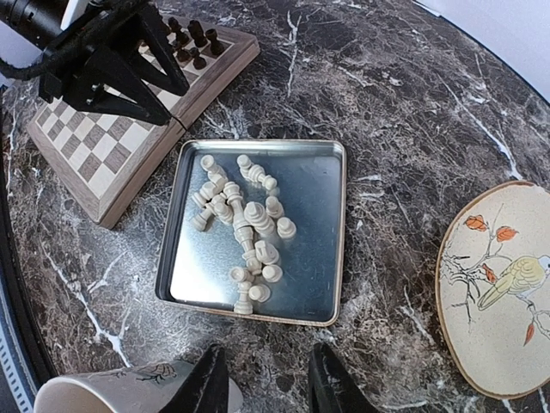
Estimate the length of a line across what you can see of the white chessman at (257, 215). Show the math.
Actual size ~ 3.5 cm
Edges: (246, 204), (272, 232)
Apparent size = sqrt((272 - 246)**2 + (232 - 204)**2) = 38 px
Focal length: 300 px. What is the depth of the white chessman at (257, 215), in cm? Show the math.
Depth = focal length * actual size / apparent size = 300 * 3.5 / 38 = 27.6 cm
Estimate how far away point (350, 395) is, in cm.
6.2
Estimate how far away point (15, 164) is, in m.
0.382
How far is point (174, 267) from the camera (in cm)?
27.2
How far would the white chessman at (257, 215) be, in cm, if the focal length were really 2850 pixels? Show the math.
Depth = focal length * actual size / apparent size = 2850 * 3.5 / 38 = 262.5 cm
